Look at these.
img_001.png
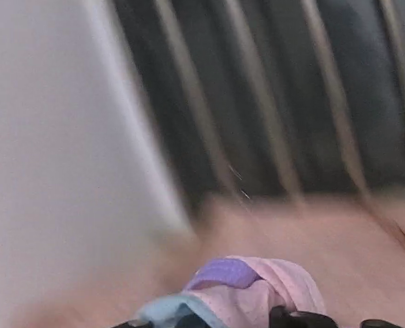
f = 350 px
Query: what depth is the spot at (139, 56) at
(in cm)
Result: 81.2 cm
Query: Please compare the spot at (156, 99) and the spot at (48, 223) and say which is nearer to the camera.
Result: the spot at (48, 223)
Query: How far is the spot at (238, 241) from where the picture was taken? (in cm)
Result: 66.1 cm
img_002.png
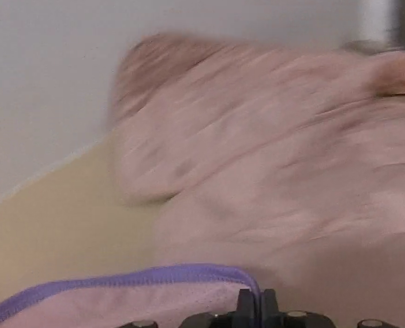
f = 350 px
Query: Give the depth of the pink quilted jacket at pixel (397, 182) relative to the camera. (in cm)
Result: 26.2 cm
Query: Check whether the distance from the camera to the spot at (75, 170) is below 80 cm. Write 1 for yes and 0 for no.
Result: 1
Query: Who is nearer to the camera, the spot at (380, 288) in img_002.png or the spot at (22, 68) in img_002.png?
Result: the spot at (380, 288) in img_002.png
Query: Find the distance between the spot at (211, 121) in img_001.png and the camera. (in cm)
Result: 73.5 cm
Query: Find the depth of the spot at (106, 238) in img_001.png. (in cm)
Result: 77.9 cm
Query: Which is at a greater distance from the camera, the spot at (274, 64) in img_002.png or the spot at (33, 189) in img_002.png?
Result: the spot at (274, 64) in img_002.png
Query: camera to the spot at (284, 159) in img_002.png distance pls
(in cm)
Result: 29.0 cm
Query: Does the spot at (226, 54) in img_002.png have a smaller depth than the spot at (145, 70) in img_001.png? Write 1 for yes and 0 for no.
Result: 1
